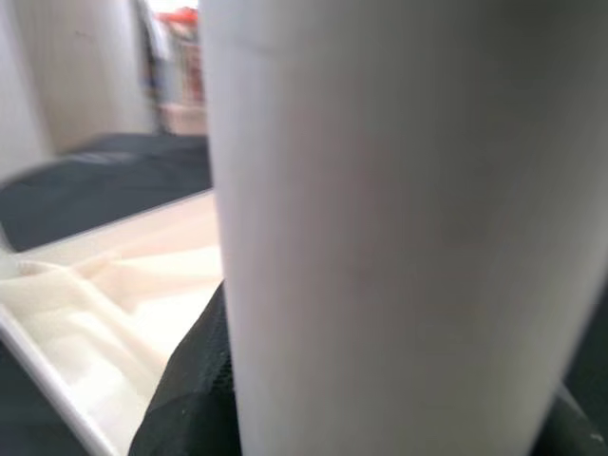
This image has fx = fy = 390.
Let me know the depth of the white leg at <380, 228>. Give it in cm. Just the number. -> 4.8
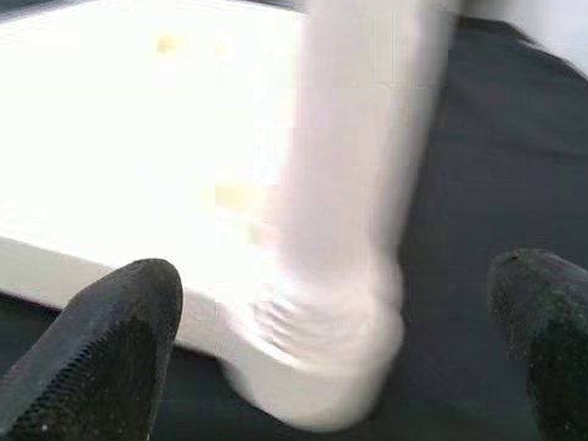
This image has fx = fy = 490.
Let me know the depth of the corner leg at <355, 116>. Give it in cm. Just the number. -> 12.7
